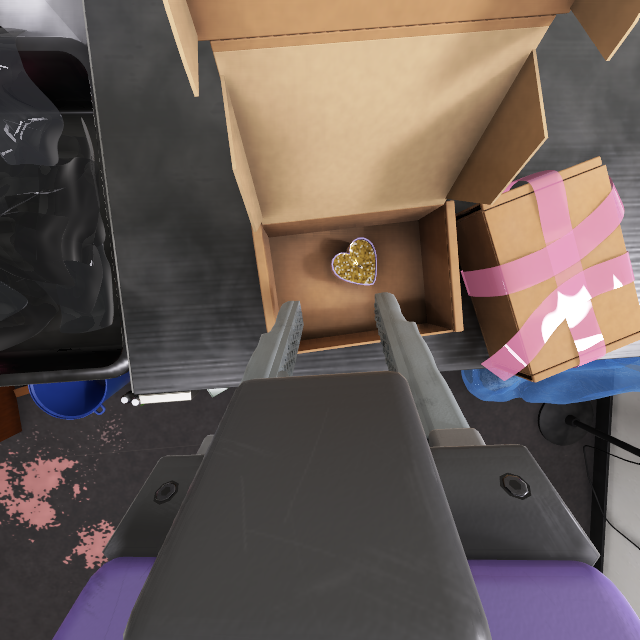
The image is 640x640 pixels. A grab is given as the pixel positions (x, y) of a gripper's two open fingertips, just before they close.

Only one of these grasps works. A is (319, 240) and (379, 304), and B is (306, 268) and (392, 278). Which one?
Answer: B

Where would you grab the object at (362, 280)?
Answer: [[321, 264], [378, 260]]

